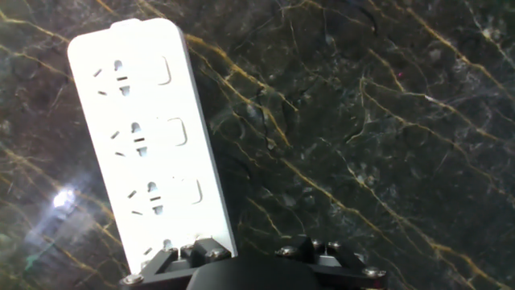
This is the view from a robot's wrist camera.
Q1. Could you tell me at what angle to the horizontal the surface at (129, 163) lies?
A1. 1 degree.

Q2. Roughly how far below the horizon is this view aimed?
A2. 82 degrees.

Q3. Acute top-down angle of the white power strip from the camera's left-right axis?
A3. 77 degrees.

